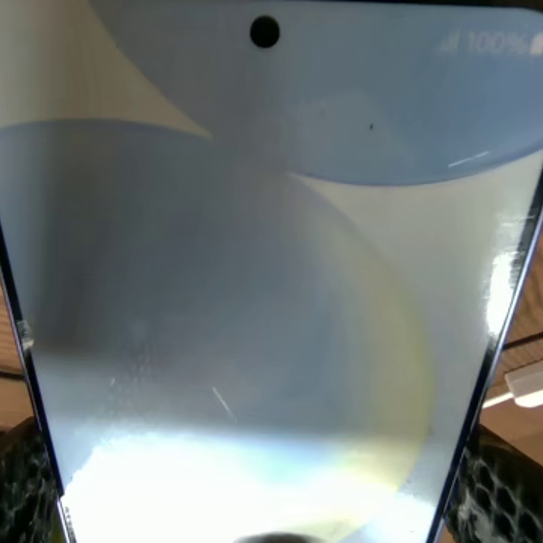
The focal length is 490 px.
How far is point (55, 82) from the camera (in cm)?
6.1
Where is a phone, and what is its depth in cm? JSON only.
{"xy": [266, 165], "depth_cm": 6.5}
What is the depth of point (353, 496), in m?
0.091
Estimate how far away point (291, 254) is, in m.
0.070
